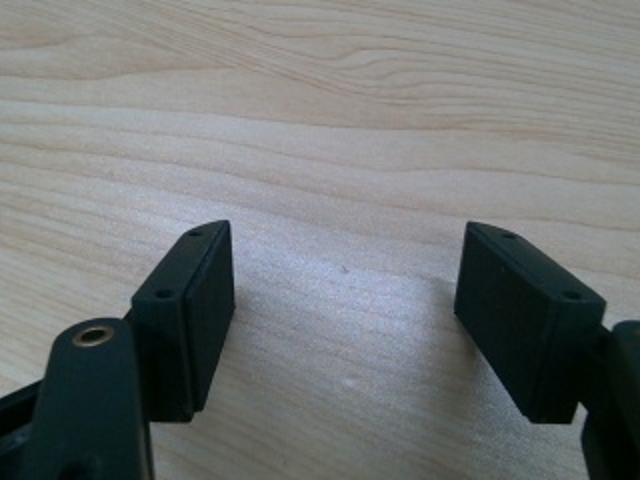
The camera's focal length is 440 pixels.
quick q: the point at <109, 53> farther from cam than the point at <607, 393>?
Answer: yes
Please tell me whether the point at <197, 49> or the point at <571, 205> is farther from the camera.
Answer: the point at <197, 49>
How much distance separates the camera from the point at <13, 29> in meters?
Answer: ~0.156 m
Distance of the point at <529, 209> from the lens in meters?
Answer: ~0.122 m
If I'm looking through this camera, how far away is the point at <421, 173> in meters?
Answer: ~0.127 m
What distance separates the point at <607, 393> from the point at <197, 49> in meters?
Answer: ~0.152 m
